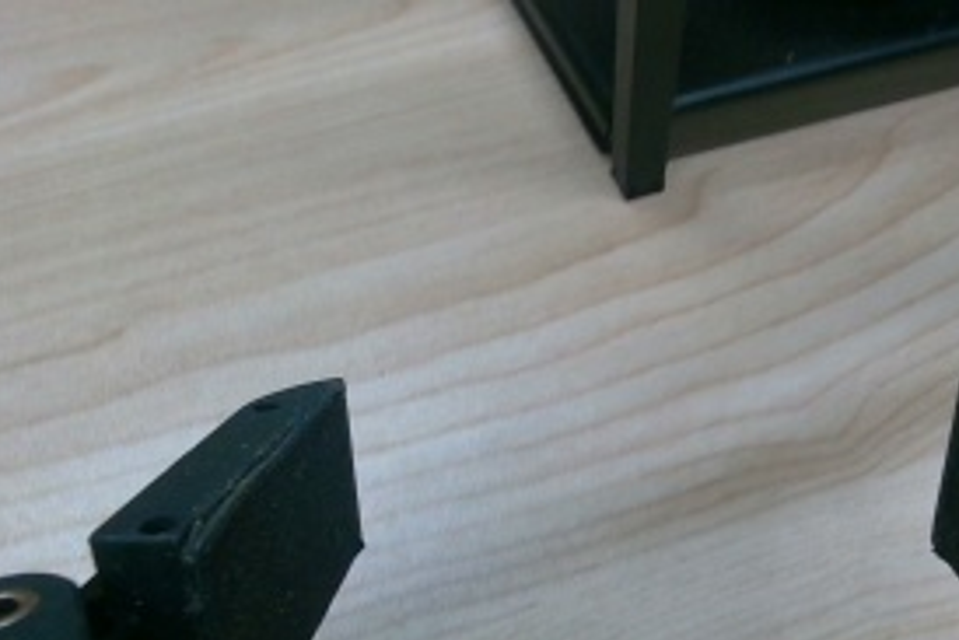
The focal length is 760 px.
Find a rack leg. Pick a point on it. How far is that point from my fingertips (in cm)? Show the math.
Where the fingertips would meet: at (655, 433), depth ≈ 11.2 cm
Rack leg: at (649, 96), depth ≈ 15.3 cm
Ahead = object depth - fingertip depth = 15.3 - 11.2 = 4.1 cm
Right of the fingertips ≈ 0.3 cm
Down from the fingertips ≈ -6.8 cm
Straight-line distance = √(ahead² + right² + down²) = √(4.1² + 0.3² + (-6.8)²) = 7.9 cm
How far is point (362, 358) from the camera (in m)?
0.152
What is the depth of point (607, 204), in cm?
17.6
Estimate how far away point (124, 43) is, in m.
0.205
